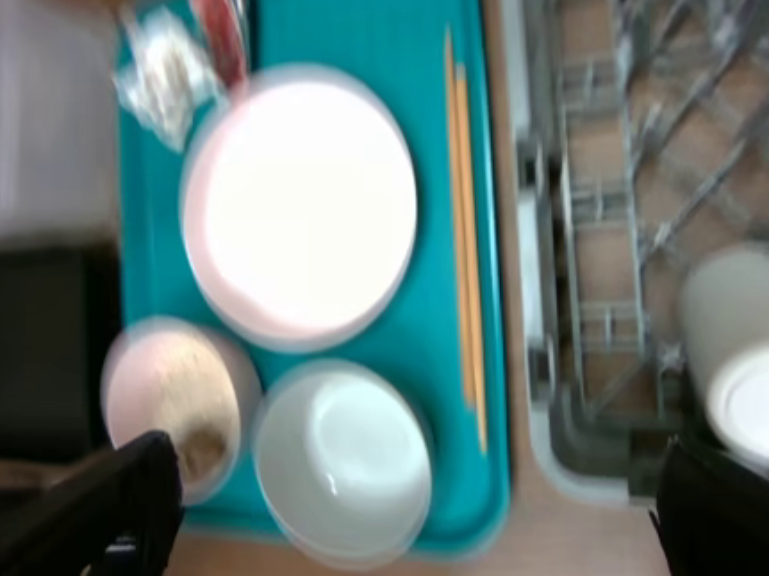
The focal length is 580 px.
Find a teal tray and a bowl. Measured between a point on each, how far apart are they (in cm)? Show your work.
Teal tray: pixel (359, 6), depth ≈ 40.3 cm
Bowl: pixel (343, 468), depth ≈ 40.1 cm
Difference across the image ≈ 32.2 cm
Depth difference = 40.3 − 40.1 = 0.2 cm
Straight-line distance = √(difference across the image² + depth difference²) = √(32.2² + 0.2²) = 32.2 cm
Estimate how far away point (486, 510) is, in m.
0.361
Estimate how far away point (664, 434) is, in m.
0.296
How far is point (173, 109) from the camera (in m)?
0.443
